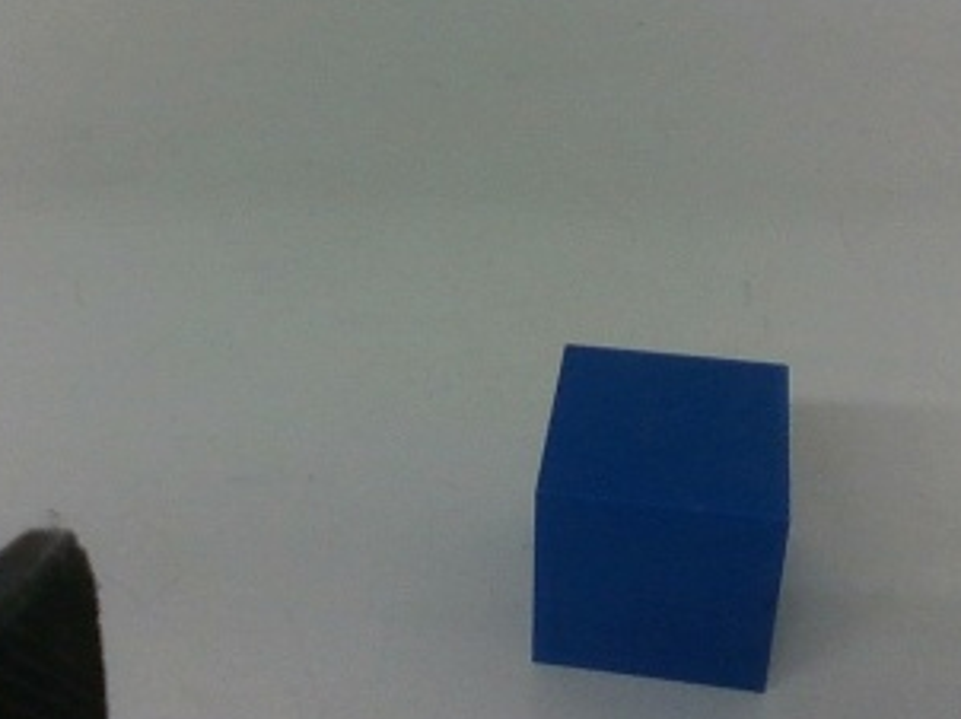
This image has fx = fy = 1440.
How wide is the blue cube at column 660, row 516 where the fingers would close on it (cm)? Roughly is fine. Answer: 5 centimetres
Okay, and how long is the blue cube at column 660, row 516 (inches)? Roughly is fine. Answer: 3 inches
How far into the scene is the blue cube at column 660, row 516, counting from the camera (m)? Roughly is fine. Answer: 0.28 metres
